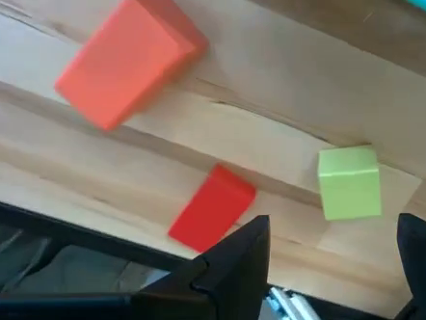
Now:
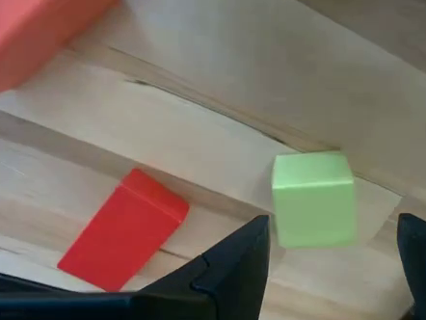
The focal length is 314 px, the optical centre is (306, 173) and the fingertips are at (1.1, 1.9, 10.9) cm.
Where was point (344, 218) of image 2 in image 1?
[371, 196]
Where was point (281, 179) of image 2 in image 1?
[324, 169]
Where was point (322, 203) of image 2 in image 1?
[355, 185]
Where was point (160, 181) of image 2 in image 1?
[235, 172]
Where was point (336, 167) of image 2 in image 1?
[366, 158]
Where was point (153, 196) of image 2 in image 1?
[230, 183]
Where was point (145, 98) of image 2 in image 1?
[224, 114]
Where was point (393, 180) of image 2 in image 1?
[414, 167]
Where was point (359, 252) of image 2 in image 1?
[388, 224]
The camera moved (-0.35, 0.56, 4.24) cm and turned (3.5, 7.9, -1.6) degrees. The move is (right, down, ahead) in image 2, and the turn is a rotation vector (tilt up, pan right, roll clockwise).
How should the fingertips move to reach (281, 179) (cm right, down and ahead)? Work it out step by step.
In image 1: (324, 169)
Lens distortion: small
Without the rotation = (324, 169) rotated by (-3.5, -7.9, 1.6) degrees = (280, 188)
Shift in y = 188 − 179 = 9 px, too small to triangulate
Depth ≈ 12.0 cm
Right of the camera = (x − centre x) × depth / focal length = (281 − 306) × 12.0 / 314 = -1.0 cm
Down from the camera = (y − centre y) × depth / focal length = (179 − 173) × 12.0 / 314 = 0.2 cm
From the fingertips = (right, down, depth) − fingertips = (-1.0, 0.2, 12.0) − (1.1, 1.9, 10.9) = (-2.1, -1.7, 1.1) cm
Would the fingertips close on that exact spot? no
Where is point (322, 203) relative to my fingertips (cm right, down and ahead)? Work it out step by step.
In image 1: (355, 185)
Lens distortion: small
Without the rotation = (355, 185) rotated by (-3.5, -7.9, 1.6) degrees = (311, 205)
Shift in x = 311 − 322 = -11 px
Pixels from centre = 311 − 306 = 5 px
Depth = (focal length × move right − pixels from centre × move ahead) / shift = (314 × (-0.35) − 5 × 4.24) / (-11) = (-109.9 − 21.2) / (-11) = -131.1 / (-11) = 11.9 cm
Right of the camera = (x − centre x) × depth / focal length = (322 − 306) × 11.9 / 314 = 0.6 cm
Down from the camera = (y − centre y) × depth / focal length = (203 − 173) × 11.9 / 314 = 1.1 cm
From the fingertips = (right, down, depth) − fingertips = (0.6, 1.1, 11.9) − (1.1, 1.9, 10.9) = (-0.5, -0.8, 1.0) cm
Would the fingertips close on that exact spot? maybe
